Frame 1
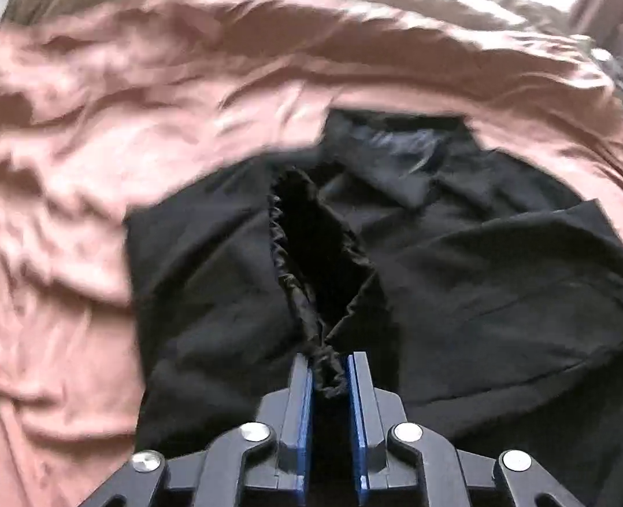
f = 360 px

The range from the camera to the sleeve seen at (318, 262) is 148 mm.
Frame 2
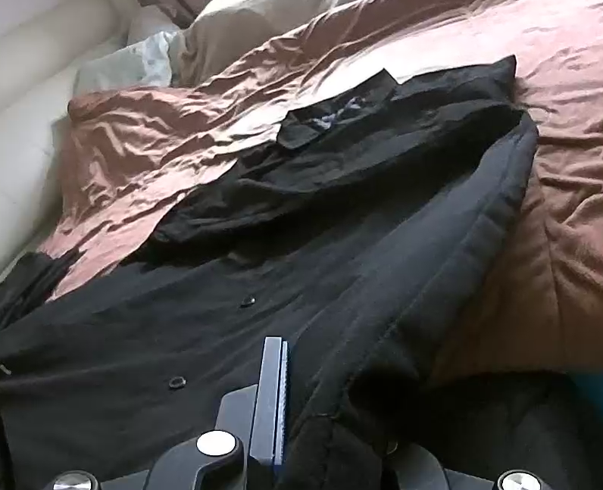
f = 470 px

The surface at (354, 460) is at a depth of 84 mm.
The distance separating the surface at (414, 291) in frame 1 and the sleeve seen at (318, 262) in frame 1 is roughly 104 mm.
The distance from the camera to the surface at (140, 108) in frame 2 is 1084 mm.
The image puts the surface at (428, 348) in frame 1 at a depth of 201 mm.
